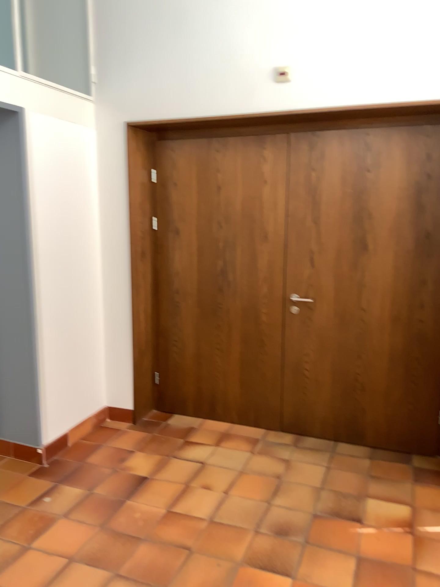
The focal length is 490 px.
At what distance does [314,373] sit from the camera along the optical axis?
3.42 m

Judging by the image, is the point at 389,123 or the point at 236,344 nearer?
the point at 389,123

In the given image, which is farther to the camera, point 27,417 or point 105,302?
point 105,302

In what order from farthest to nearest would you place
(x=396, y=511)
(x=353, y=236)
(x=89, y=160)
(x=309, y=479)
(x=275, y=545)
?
1. (x=89, y=160)
2. (x=353, y=236)
3. (x=309, y=479)
4. (x=396, y=511)
5. (x=275, y=545)

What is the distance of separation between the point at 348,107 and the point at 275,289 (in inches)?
49.7

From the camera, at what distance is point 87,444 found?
332cm

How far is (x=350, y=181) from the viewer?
314cm

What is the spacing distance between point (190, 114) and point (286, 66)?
672 mm

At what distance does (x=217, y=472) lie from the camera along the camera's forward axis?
299 centimetres

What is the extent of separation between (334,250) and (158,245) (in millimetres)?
1313

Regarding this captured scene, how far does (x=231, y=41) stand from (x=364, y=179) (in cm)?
120

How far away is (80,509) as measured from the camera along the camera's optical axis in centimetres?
262

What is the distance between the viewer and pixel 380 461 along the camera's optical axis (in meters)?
3.15

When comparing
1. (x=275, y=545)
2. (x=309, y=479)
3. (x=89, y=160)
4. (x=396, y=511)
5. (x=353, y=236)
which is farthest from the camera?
(x=89, y=160)

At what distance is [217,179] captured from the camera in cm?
345

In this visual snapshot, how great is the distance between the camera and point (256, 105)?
3020 millimetres

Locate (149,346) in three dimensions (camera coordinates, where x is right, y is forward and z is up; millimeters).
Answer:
(-547, 3793, -462)

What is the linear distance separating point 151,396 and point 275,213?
5.75 ft

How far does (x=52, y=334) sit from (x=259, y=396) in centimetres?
153

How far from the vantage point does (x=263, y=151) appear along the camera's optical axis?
3.30 m

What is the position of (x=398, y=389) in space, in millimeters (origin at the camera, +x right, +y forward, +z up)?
(1194, 3229, -683)

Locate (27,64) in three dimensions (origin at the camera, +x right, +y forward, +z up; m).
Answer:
(-1.38, 3.51, 1.61)

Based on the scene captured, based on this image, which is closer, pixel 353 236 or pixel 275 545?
pixel 275 545
